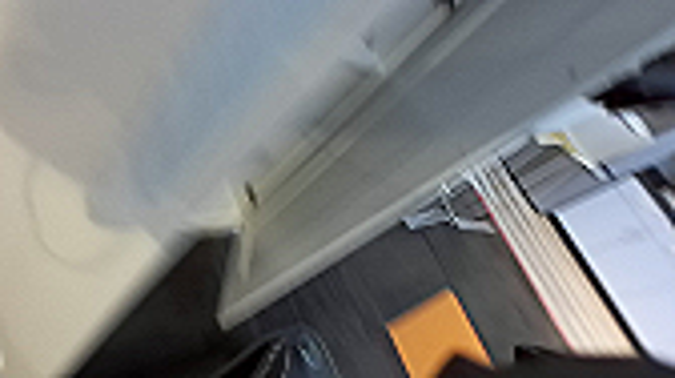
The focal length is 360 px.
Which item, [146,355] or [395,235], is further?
[395,235]

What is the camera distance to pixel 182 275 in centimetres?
111.0

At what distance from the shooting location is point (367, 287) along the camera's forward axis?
62.76 inches

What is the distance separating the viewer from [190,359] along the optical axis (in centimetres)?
99.6

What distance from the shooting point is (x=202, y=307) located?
1096 millimetres

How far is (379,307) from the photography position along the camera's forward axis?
157.5cm

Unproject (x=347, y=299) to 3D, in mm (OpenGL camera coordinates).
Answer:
(61, -414, -1484)

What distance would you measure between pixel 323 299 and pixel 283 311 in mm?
197

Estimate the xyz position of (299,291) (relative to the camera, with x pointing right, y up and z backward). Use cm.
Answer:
(-12.5, -34.6, -135.1)

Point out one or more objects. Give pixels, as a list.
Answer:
- white wardrobe door (403, 170)

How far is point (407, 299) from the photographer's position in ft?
5.644

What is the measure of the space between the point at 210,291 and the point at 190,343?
0.557ft

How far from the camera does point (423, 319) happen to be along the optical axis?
1635 mm

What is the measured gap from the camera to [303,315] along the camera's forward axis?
1.310 meters

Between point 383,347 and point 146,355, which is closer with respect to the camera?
point 146,355

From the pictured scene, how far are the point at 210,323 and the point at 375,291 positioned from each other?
2.531ft

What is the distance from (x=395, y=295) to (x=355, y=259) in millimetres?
263
